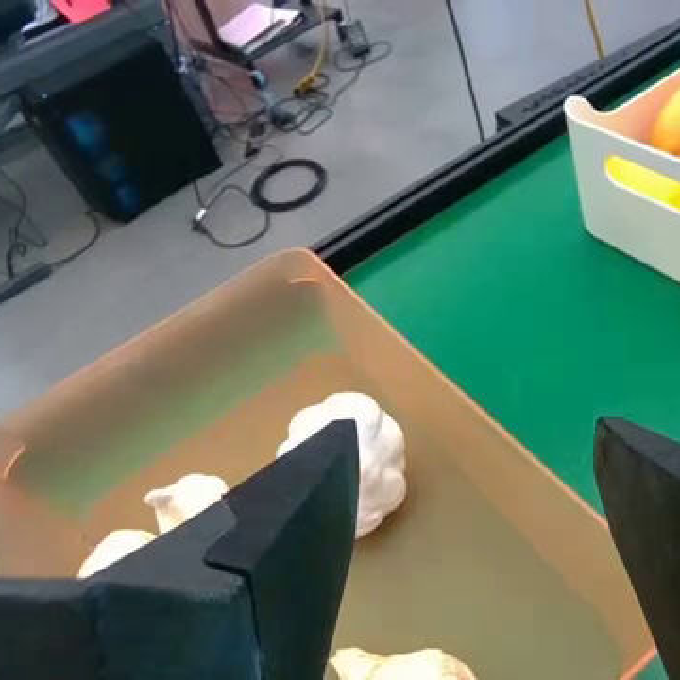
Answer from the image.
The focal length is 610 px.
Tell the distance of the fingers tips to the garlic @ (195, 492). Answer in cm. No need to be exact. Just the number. 21
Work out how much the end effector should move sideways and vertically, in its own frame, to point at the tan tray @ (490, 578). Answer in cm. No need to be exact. right 2 and down 12
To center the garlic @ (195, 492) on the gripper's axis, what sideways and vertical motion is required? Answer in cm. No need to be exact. left 11 and down 10
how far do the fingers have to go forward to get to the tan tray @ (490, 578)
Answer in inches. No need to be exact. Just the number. 4
